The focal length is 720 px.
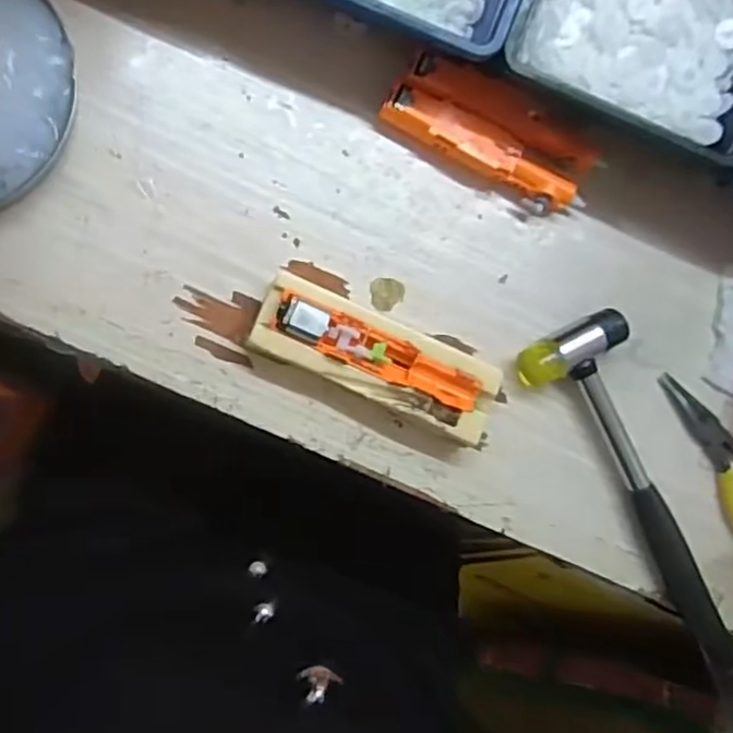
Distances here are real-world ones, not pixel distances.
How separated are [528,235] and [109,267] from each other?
24.8cm

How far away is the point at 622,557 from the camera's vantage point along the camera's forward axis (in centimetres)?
45.0

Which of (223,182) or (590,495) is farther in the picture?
(590,495)

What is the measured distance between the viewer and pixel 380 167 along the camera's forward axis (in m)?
0.43

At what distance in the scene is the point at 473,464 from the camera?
1.406 ft

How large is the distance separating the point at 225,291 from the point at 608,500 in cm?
25.6

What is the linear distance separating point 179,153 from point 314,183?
7.9 centimetres

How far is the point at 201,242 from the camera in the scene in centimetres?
39.8

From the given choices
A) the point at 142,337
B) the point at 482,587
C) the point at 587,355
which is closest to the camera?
the point at 142,337

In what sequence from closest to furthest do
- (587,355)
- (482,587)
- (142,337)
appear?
(142,337)
(587,355)
(482,587)

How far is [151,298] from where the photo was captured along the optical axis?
0.39 metres

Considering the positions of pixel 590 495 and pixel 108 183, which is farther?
pixel 590 495

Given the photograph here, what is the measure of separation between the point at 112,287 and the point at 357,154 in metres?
0.16

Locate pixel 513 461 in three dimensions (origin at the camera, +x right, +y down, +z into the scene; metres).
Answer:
(0.081, 0.056, 0.433)

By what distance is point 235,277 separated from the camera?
0.40m

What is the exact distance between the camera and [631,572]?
450 millimetres

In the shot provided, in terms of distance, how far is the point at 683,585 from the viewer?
1.480ft

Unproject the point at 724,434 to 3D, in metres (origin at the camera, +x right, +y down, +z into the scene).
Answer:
(0.209, 0.041, 0.464)

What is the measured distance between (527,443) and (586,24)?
0.24 metres

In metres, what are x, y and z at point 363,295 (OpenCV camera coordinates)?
(-0.005, -0.041, 0.419)

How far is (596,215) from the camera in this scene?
0.47 metres

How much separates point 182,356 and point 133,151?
0.12m

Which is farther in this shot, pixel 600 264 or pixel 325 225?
pixel 600 264
